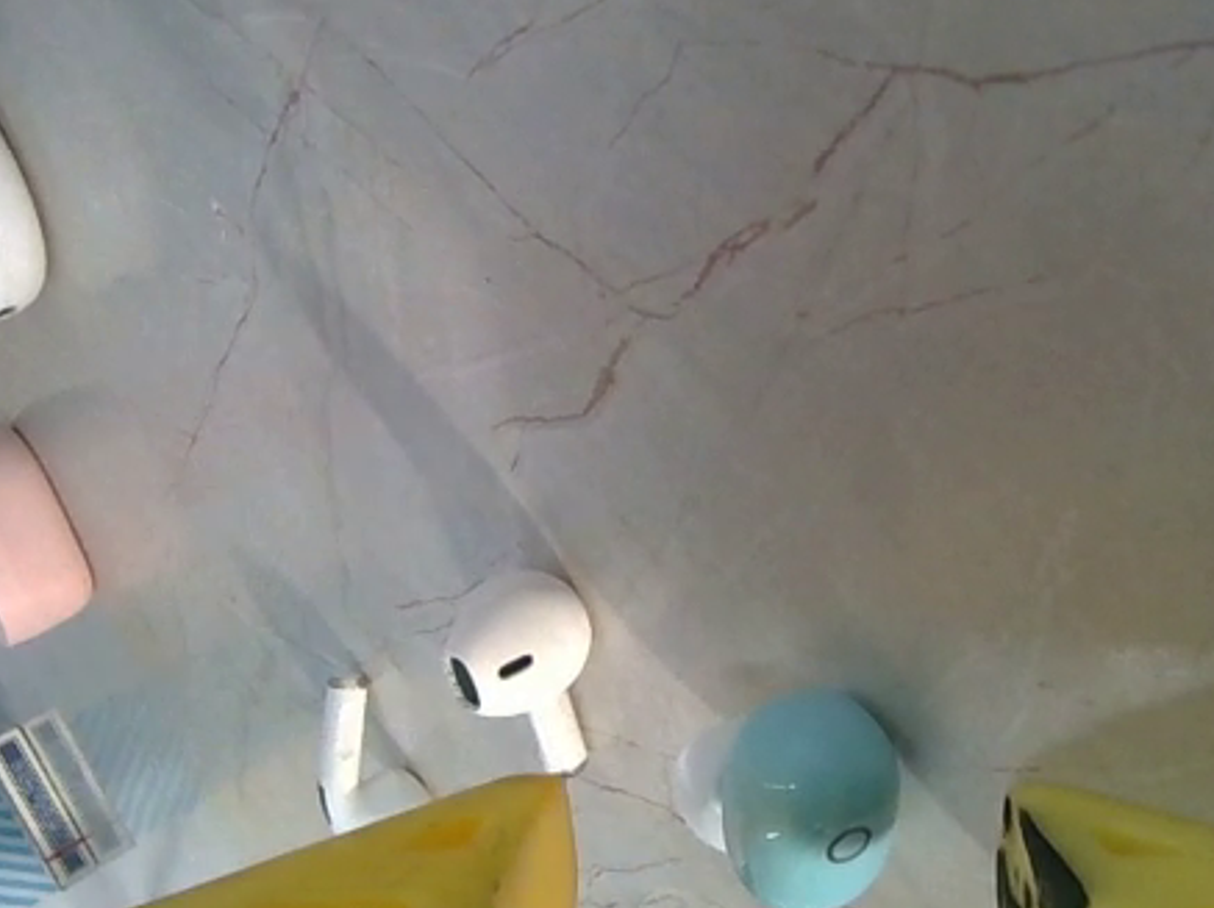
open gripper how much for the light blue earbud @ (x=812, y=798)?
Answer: Roughly 18 mm.
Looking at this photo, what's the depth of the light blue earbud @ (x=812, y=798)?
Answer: Roughly 87 mm.
